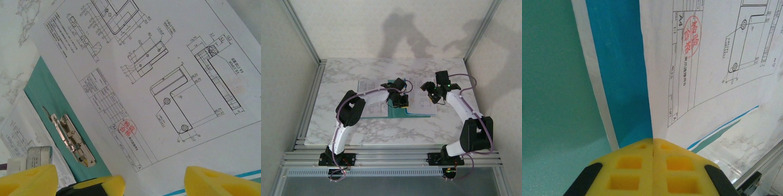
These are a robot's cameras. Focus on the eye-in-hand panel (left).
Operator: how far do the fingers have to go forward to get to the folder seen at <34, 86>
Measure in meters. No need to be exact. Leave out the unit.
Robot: 0.25
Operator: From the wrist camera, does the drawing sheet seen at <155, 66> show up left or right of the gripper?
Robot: right
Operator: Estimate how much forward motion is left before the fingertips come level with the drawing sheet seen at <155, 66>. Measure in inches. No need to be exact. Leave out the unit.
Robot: 5
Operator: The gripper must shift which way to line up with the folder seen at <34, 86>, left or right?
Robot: left
